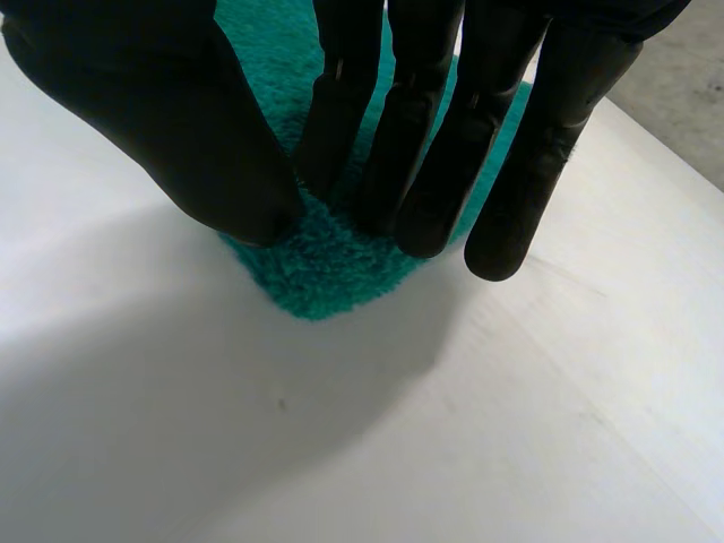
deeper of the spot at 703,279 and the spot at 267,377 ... the spot at 703,279
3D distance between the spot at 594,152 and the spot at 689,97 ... 29 cm
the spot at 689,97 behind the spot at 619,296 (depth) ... 33 cm
